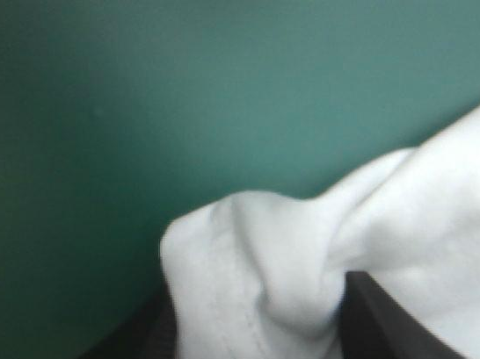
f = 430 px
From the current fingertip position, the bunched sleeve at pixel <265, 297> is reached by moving 0.00 metres to the left, 0.01 metres up and 0.01 metres back.
